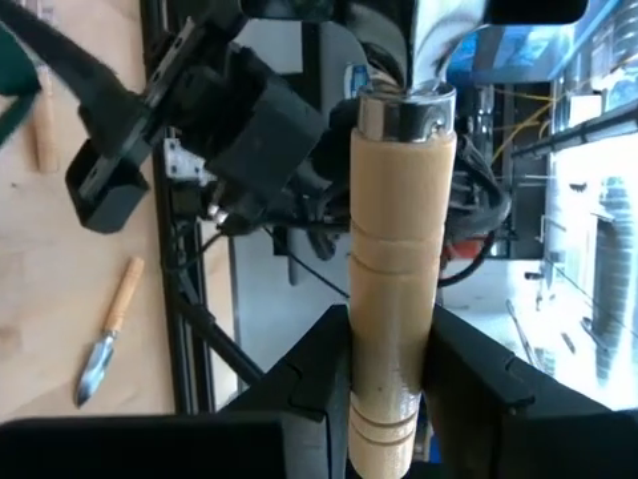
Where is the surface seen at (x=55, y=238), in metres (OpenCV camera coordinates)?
(-0.258, 0.000, 0.431)

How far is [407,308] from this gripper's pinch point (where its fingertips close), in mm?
27

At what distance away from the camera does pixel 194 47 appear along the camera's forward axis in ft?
0.689

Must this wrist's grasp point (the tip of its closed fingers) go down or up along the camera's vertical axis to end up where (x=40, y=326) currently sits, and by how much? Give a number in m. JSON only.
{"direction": "down", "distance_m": 0.063}

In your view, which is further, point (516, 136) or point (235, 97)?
point (516, 136)

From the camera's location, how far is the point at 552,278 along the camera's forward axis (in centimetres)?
455.7

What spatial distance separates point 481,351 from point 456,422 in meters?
0.013

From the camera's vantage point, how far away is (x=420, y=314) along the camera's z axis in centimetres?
8.5

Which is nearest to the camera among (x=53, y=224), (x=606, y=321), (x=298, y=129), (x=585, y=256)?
(x=298, y=129)

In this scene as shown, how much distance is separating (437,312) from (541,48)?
113.8 centimetres

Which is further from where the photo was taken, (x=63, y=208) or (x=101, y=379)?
(x=101, y=379)

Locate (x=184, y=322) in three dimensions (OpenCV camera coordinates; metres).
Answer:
(-0.187, 0.116, 0.606)

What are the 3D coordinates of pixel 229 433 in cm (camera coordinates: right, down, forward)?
(-0.7, 1.6, 3.5)

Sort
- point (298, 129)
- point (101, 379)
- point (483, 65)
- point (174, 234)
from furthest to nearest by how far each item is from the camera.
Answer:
point (483, 65) → point (174, 234) → point (101, 379) → point (298, 129)

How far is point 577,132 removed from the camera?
152.13 inches

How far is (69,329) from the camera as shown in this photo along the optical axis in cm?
44.7

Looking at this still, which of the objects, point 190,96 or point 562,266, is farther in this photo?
point 562,266

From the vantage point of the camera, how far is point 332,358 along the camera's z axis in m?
0.074

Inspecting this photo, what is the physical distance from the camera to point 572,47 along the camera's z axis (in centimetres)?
99.5

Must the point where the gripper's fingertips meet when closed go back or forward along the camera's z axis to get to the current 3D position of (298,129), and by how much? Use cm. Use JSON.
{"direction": "forward", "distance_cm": 9.3}

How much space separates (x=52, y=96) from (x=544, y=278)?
16.483ft

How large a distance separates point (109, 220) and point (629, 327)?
4.656 meters

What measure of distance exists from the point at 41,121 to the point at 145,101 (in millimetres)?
260

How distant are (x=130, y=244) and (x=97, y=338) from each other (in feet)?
0.381

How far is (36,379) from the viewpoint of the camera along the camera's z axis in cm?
41.2

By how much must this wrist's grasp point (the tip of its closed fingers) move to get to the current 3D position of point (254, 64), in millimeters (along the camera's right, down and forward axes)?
(-47, -107, 107)

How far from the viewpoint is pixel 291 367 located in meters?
0.071
